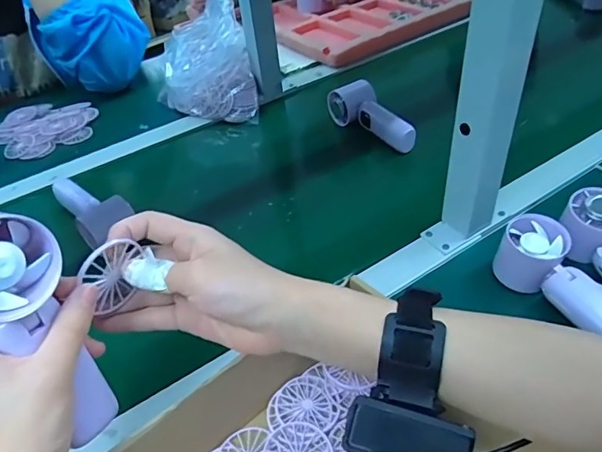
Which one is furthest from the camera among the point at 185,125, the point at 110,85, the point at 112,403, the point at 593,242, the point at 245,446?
the point at 110,85

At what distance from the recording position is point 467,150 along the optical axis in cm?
45.0

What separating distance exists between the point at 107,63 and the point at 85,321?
68.9 centimetres

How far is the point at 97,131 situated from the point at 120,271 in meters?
0.56

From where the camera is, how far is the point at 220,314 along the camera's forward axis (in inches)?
11.38

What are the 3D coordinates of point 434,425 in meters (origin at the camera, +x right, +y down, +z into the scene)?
(0.076, 0.113, 0.271)

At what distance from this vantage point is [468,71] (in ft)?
1.33

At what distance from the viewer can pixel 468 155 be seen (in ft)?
1.49

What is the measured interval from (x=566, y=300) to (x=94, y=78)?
30.93 inches

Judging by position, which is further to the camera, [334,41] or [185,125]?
[334,41]

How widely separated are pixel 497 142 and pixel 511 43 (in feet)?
0.31

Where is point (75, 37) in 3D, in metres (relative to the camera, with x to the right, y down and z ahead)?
(-0.369, -0.307, 0.775)

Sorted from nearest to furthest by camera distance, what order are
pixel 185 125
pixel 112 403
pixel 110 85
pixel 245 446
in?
pixel 112 403 → pixel 245 446 → pixel 185 125 → pixel 110 85

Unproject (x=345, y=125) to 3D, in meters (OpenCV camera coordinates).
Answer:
(0.066, -0.150, 0.711)

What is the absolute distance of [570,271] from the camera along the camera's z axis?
0.42m

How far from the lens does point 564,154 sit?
3.185ft

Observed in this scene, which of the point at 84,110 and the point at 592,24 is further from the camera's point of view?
the point at 592,24

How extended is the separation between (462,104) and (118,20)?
66.1cm

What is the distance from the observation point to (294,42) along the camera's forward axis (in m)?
0.90

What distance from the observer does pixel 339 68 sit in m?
0.83

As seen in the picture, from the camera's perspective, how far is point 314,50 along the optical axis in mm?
867

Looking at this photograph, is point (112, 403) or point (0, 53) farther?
point (0, 53)

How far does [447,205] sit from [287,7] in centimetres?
69.7
